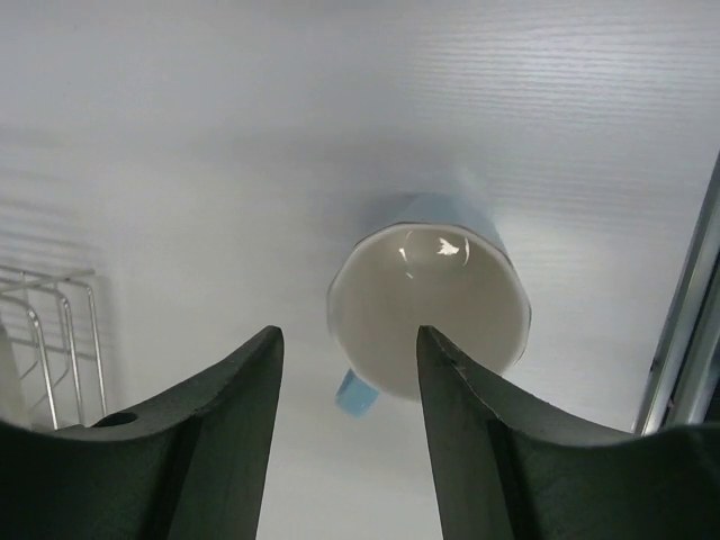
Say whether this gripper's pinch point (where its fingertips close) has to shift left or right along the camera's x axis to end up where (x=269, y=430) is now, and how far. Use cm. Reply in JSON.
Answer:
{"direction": "left", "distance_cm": 2.2}

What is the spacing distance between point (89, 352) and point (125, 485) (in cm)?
38.8

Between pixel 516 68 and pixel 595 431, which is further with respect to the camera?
pixel 516 68

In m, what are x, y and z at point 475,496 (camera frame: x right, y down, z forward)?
(0.021, 0.040, 0.078)

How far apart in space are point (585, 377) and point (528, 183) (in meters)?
0.136

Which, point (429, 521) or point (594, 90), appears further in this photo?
point (429, 521)

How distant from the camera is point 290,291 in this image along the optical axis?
0.316 meters

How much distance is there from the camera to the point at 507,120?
0.827 ft

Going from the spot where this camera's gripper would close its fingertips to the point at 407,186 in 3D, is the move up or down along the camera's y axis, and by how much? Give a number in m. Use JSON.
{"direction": "up", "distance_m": 0.075}

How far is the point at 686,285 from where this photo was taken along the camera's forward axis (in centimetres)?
26.0

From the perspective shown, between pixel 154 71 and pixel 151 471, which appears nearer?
pixel 151 471

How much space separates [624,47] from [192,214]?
11.11 inches

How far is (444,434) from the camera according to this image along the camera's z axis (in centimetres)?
10.4

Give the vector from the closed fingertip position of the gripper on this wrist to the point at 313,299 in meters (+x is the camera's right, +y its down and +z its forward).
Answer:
(-0.029, -0.002, 0.166)

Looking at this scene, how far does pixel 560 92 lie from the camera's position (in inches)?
9.52

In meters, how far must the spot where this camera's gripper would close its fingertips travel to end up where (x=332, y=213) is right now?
0.155

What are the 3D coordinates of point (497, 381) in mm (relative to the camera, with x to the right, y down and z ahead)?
(30, 23, 95)

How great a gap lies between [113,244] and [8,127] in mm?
112

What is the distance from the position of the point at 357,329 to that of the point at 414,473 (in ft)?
0.673

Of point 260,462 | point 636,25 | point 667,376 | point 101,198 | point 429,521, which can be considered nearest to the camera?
point 260,462

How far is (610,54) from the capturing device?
231 mm

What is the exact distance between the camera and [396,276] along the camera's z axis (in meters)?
0.284

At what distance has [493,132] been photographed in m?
0.255

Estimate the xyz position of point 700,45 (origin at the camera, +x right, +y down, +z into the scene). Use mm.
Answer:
(173, -116, 222)

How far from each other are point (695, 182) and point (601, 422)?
0.539 feet

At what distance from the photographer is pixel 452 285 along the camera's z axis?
0.280 metres

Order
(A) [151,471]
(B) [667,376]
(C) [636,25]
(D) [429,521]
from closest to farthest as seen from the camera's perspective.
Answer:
1. (A) [151,471]
2. (C) [636,25]
3. (B) [667,376]
4. (D) [429,521]
